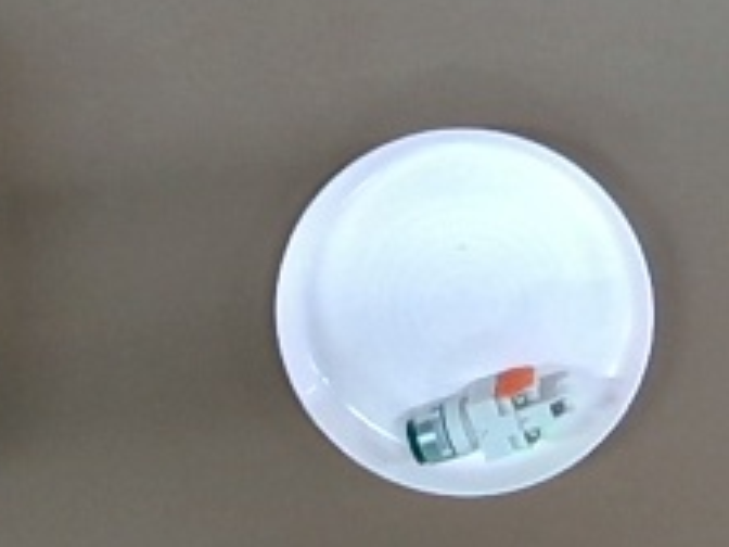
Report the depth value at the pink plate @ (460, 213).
61.3 centimetres
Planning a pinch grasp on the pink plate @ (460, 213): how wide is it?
18.2 centimetres
